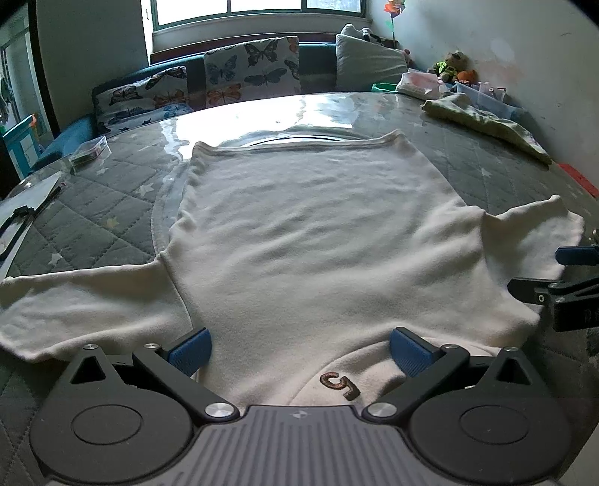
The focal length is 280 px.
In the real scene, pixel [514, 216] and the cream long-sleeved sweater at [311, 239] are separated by 21.0 cm, point to point.
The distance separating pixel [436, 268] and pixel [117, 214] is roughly 30.4 cm.
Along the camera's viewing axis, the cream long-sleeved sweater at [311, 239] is 21.4 cm out.
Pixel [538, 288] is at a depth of 14.6 cm.
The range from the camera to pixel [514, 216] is 21.9 cm.
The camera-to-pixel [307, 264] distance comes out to 19.7 cm.
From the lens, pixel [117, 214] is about 24.4 cm away.
